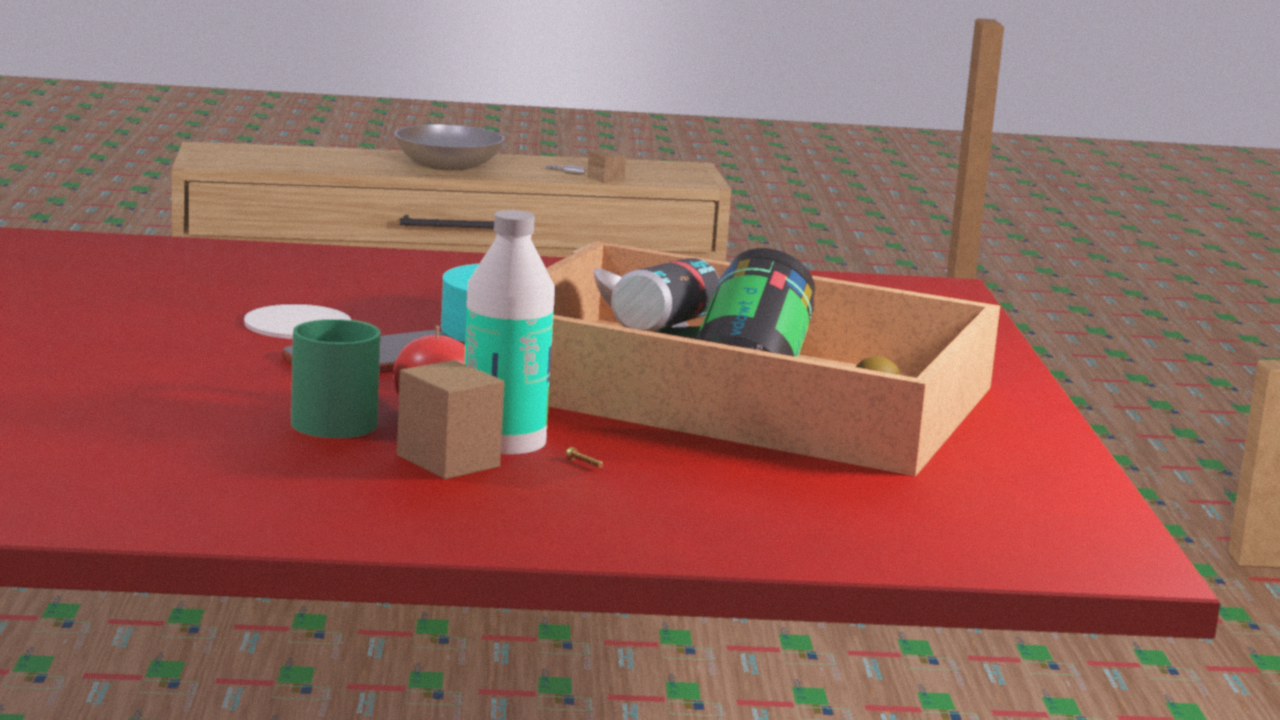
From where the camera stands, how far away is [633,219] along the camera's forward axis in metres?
3.149

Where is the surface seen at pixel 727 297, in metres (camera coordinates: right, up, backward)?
(0.071, 0.051, -1.769)

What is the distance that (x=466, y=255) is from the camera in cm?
222.9

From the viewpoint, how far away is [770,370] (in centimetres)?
169.8

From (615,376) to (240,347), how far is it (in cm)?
35.1

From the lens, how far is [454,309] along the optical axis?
1.937 meters

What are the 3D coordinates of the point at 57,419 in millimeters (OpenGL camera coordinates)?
(-449, -46, -1669)

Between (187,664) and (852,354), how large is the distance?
109.8cm

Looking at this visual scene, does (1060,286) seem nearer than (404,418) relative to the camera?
No

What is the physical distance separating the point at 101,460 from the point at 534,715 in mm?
1086

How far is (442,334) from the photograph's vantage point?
1.925 m

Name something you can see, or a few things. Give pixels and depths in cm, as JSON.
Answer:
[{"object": "box", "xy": [450, 418], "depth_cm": 158.7}, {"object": "bottle", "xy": [513, 329], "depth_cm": 163.3}]

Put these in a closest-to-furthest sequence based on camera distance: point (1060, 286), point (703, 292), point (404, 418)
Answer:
point (404, 418) → point (703, 292) → point (1060, 286)

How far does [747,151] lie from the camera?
5900 millimetres

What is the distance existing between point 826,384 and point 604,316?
384 millimetres

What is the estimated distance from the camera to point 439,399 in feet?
5.215

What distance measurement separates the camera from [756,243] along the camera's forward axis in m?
4.905

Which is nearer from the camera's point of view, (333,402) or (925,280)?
(333,402)
